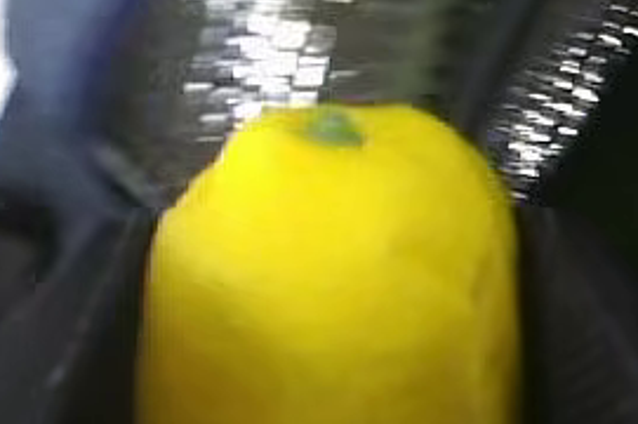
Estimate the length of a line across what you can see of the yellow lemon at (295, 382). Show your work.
Actual size ≈ 3.4 cm
Edges: (137, 382), (516, 382)
Apparent size = 516 - 137 = 379 px
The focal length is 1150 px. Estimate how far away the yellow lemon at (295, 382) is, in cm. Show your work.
Depth = focal length × actual size / apparent size = 1150 × 3.4 / 379 = 10.3 cm
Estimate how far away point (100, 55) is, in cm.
13.4
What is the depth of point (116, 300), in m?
0.099
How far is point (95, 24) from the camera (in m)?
0.133
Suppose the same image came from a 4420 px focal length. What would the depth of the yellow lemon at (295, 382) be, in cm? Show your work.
Depth = focal length × actual size / apparent size = 4420 × 3.4 / 379 = 39.7 cm
